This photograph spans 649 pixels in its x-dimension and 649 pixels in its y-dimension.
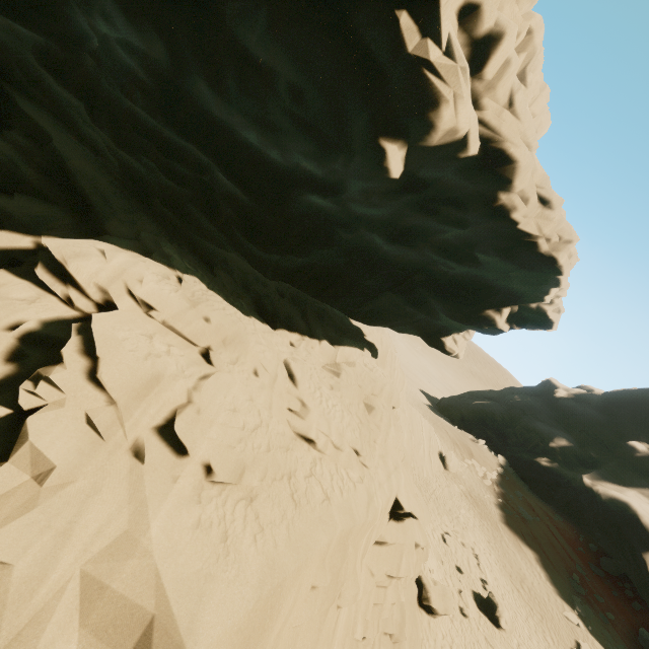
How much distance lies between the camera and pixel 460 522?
23.0 m

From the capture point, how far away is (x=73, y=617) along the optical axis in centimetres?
361

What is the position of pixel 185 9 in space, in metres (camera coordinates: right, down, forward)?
(-2.29, -5.18, 5.34)

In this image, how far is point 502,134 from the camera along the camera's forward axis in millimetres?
7008

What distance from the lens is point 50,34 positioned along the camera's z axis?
26.5 ft

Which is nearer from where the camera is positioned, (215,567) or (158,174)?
(215,567)

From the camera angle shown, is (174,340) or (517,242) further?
(517,242)

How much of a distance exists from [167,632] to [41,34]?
12883 mm

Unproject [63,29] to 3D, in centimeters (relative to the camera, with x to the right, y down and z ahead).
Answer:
(-644, -727, 801)

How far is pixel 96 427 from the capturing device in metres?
5.20

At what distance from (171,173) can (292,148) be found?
4161mm

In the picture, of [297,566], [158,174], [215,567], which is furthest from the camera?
[158,174]

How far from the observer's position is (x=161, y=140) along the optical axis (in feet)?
27.1

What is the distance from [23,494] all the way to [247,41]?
25.5 ft

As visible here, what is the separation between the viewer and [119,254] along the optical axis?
8078 mm

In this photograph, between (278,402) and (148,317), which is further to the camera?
(278,402)

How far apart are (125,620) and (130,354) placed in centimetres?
395

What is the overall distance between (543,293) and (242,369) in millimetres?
11061

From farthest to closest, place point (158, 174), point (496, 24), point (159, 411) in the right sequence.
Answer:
point (158, 174)
point (496, 24)
point (159, 411)

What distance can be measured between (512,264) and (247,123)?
861 centimetres

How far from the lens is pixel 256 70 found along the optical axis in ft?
19.3

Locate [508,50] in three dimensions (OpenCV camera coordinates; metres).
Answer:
(3.89, -5.80, 6.86)

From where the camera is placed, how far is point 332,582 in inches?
249
